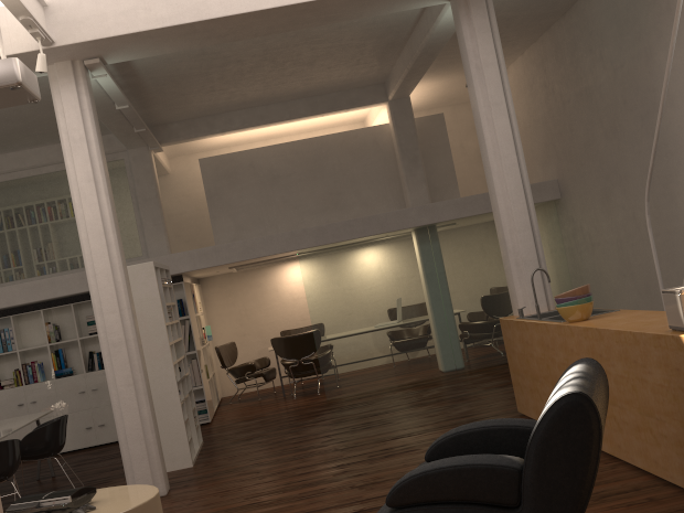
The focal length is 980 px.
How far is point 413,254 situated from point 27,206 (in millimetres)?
6897

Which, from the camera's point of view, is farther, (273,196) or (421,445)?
(273,196)

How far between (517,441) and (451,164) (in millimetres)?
12107

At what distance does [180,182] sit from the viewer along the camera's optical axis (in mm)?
21291

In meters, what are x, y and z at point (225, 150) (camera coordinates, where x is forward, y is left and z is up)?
(21.40, 2.55, 2.32)

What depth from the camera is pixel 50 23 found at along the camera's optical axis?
10273 mm

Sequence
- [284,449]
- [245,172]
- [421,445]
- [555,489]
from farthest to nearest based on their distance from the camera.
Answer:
[245,172]
[284,449]
[421,445]
[555,489]

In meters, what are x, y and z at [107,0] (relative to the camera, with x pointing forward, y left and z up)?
(10.33, 2.48, 2.71)

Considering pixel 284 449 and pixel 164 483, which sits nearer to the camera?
pixel 164 483

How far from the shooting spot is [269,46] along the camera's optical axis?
13.5 m

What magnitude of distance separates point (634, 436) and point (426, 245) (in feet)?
31.2

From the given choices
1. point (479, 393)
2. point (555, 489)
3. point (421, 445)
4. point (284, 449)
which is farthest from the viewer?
point (479, 393)

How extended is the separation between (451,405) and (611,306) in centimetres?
368

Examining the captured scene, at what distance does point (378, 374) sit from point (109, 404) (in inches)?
183

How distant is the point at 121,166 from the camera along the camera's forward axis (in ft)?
57.3

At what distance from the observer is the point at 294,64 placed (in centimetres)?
1482

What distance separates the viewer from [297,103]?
17579 mm

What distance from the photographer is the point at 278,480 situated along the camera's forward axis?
34.5ft

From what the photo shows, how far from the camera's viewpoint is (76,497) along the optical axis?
782 cm

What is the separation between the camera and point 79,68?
1102cm

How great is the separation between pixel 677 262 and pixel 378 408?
4750 millimetres

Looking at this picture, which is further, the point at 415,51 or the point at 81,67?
the point at 415,51

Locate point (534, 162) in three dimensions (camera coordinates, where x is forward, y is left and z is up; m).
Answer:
(18.14, -3.55, 1.73)
